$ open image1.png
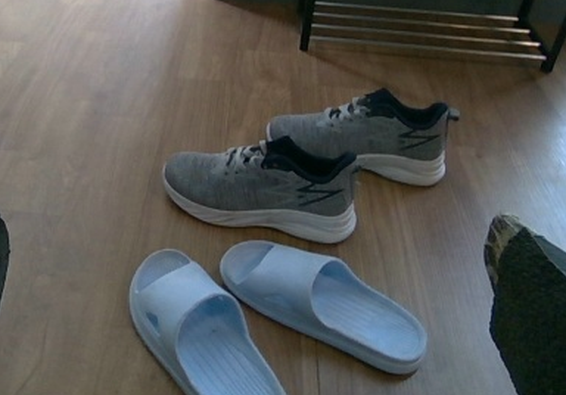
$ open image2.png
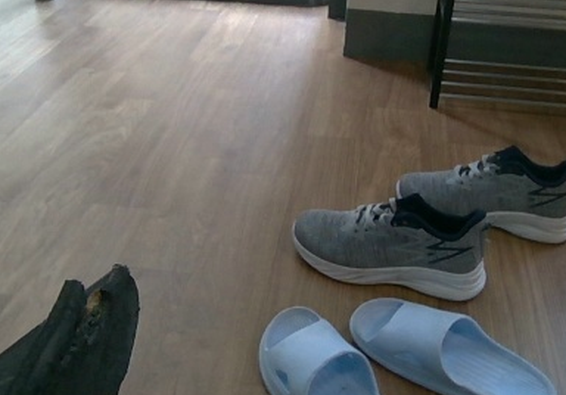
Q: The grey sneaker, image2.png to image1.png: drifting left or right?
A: left
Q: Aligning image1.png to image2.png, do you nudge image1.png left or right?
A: right
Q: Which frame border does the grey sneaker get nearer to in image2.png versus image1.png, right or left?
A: right
